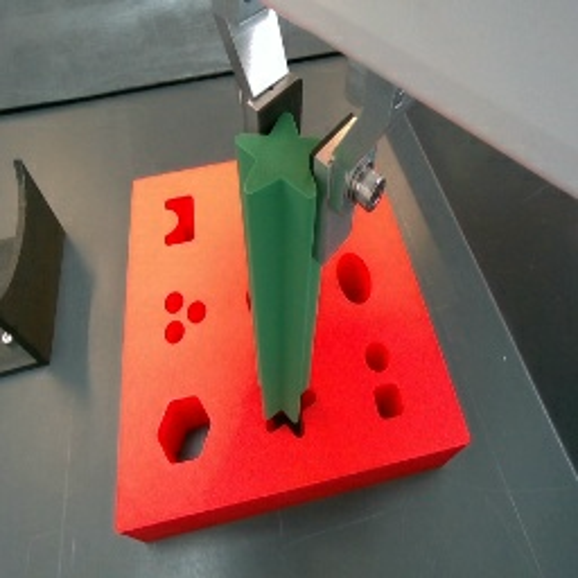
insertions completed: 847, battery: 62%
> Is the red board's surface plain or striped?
Plain
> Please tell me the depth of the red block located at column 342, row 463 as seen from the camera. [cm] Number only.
22.2
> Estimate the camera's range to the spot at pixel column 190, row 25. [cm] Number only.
45.9
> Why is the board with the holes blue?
The board with the holes is red, not blue.
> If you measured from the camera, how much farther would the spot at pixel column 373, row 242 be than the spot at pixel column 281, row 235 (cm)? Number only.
15.6
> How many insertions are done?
847 insertions
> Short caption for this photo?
Gripper holding a green star-shaped peg
